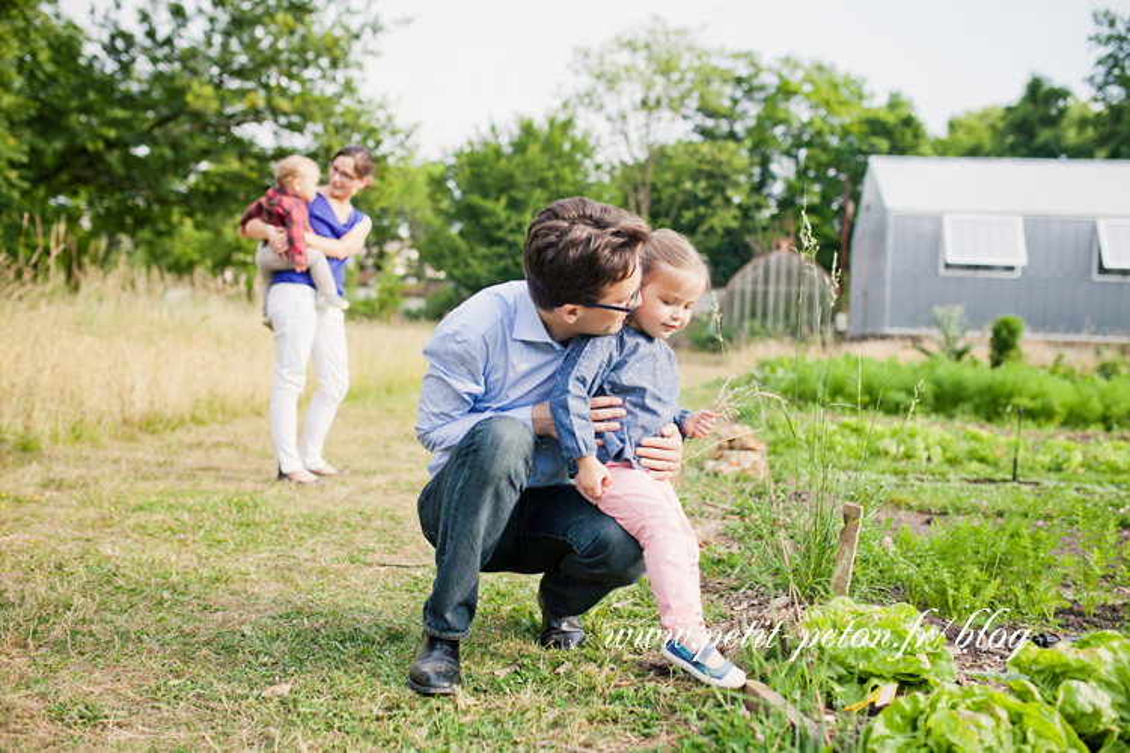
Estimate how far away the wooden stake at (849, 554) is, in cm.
202.3
